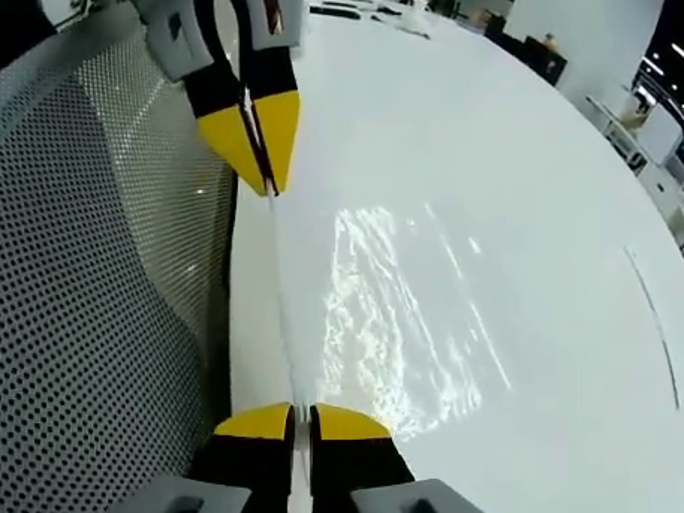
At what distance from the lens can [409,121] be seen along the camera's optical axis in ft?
1.191

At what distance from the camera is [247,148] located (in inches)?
5.17

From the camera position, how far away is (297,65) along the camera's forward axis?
1.325 ft

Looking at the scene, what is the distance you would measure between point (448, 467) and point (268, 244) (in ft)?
0.618

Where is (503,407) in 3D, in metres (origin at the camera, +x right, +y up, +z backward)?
(0.116, -0.104, -0.182)

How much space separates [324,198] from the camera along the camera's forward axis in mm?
249

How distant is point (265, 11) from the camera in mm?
106

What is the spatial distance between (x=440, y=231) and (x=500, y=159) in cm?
20.5

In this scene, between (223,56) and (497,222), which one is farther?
(497,222)

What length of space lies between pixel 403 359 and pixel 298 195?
146 millimetres

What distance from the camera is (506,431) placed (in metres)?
0.172

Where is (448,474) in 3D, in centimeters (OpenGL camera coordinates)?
(6.9, -13.0, -14.9)

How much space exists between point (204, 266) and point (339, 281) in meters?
0.088

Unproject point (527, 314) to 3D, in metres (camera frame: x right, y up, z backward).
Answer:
(0.160, -0.049, -0.233)

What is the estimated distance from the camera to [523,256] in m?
0.273

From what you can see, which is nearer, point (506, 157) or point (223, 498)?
point (223, 498)

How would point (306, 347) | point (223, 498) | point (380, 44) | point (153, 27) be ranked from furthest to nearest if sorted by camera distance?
point (380, 44) → point (306, 347) → point (153, 27) → point (223, 498)

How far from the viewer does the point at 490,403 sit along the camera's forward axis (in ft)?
0.597

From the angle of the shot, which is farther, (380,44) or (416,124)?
(380,44)

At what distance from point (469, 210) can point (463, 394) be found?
17.6cm

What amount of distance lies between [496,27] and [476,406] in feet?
10.173

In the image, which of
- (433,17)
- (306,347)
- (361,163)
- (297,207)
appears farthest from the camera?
(433,17)

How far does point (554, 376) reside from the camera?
205 millimetres
